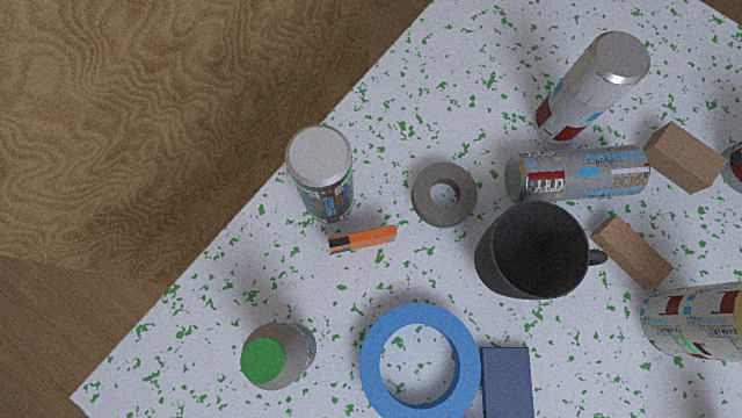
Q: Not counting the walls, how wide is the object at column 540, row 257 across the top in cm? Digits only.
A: 8.4
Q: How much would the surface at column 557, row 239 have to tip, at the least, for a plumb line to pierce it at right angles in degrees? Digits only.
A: 85
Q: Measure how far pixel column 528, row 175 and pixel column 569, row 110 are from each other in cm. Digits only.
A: 7.6
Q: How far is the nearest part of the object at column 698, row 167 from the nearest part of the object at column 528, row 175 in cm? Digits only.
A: 2.4
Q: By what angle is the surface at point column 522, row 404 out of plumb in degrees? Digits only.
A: 90
